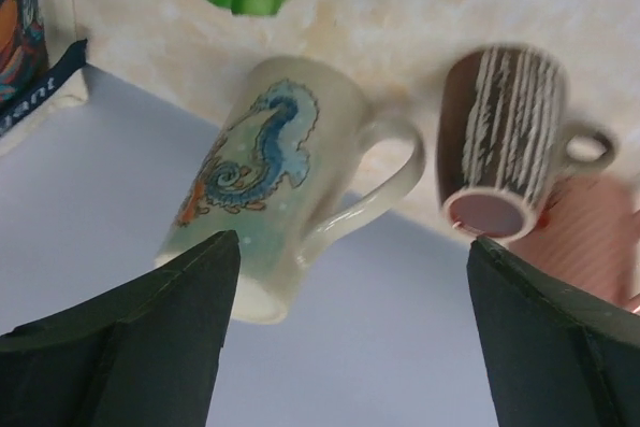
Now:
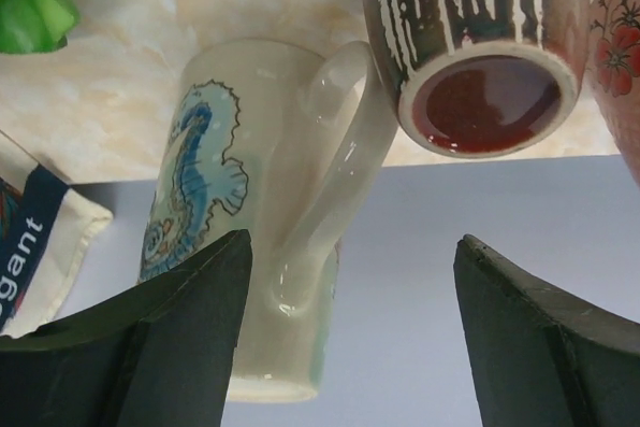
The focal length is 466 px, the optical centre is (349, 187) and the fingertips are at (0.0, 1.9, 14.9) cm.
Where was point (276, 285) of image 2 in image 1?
[302, 245]
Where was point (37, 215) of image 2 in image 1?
[56, 78]
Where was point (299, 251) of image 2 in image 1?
[321, 229]
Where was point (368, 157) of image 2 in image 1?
[387, 196]
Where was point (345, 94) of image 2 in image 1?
[378, 143]
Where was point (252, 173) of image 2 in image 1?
[314, 166]
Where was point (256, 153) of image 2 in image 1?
[320, 154]
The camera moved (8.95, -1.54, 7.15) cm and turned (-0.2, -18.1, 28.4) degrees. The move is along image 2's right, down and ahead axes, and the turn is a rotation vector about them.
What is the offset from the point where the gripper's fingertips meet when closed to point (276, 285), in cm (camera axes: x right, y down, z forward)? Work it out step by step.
In image 1: (302, 245)
Lens distortion: small
With the camera's turn undone = (302, 245) rotated by (0.2, 18.1, -28.4) degrees = (479, 224)
Parallax in x = 479 - 276 = 203 px
Pixels from centre = 479 - 349 = 130 px
Depth = (focal length * move right - pixels from centre * move ahead) / parallax = (466 * 8.95 - 130 * 7.15) / 203 = (4170.7 - 929.5) / 203 = 3241.2 / 203 = 16.0 cm
Right of the camera = (x - centre x) * depth / focal length = (276 - 349) * 16.0 / 466 = -2.5 cm
Down from the camera = (y - centre y) * depth / focal length = (285 - 187) * 16.0 / 466 = 3.4 cm
From the fingertips = (right, down, depth) - fingertips = (-2.5, 3.4, 16.0) - (0.0, 1.9, 14.9) = (-2.5, 1.5, 1.1) cm
Would closing now pinch that exact spot? maybe
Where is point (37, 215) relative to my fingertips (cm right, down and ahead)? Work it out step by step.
In image 1: (56, 78)
Lens distortion: small
With the camera's turn undone = (56, 78) rotated by (0.2, 18.1, -28.4) degrees = (214, 190)
Parallax in x = 214 - 37 = 177 px
Pixels from centre = 214 - 349 = -135 px
Depth = (focal length * move right - pixels from centre * move ahead) / parallax = (466 * 8.95 - (-135) * 7.15) / 177 = (4170.7 - (-965.25)) / 177 = 5135.95 / 177 = 29.0 cm
Right of the camera ≈ -19.7 cm
Down from the camera ≈ 1.8 cm
From the fingertips = (right, down, depth) - fingertips = (-19.7, 1.8, 29.0) - (0.0, 1.9, 14.9) = (-19.7, -0.1, 14.1) cm
Would closing now pinch that exact spot? no
